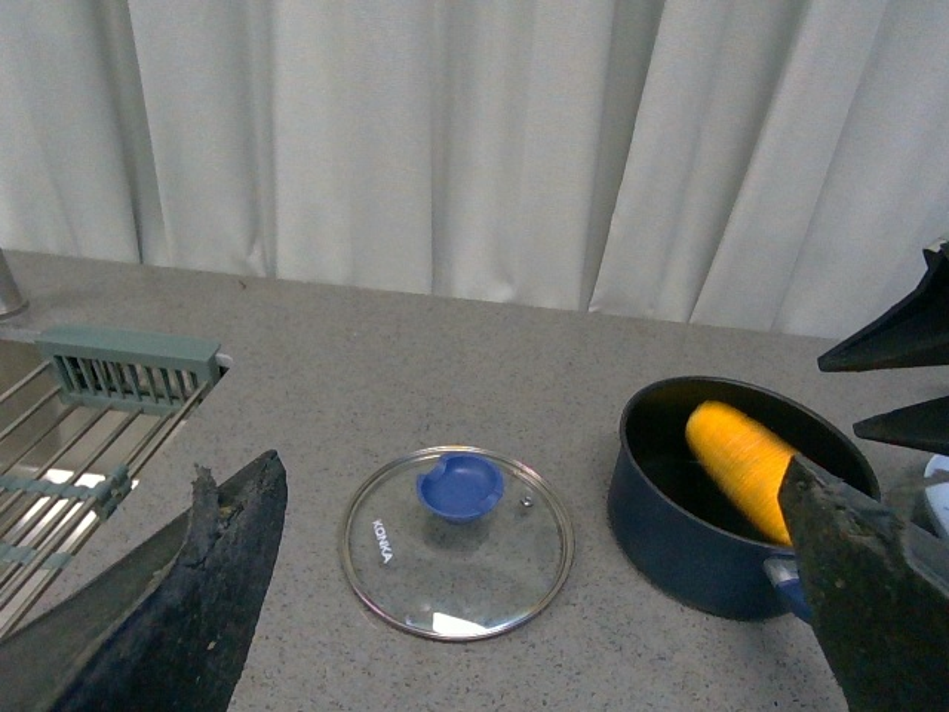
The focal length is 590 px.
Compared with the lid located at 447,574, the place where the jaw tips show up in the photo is higher.
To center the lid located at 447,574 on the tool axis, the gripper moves 2.8 cm to the left and 26.2 cm down.
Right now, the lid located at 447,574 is 33.2 cm from the gripper tips.
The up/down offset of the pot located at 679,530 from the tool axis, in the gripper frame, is 20.7 cm down.
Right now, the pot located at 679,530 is 30.4 cm from the gripper tips.
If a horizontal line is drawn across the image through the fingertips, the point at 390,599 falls below it.
